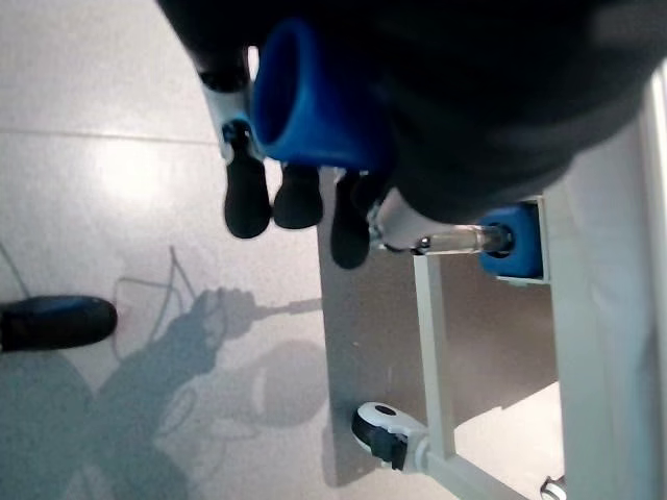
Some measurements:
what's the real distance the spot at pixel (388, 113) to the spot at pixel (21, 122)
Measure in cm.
58.4 centimetres

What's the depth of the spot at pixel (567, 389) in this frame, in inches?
9.1 inches

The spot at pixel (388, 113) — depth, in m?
0.075 metres

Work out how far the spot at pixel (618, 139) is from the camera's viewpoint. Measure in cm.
18.0 centimetres

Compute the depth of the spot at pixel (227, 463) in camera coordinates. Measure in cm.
53.7 centimetres

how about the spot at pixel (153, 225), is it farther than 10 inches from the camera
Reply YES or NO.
YES

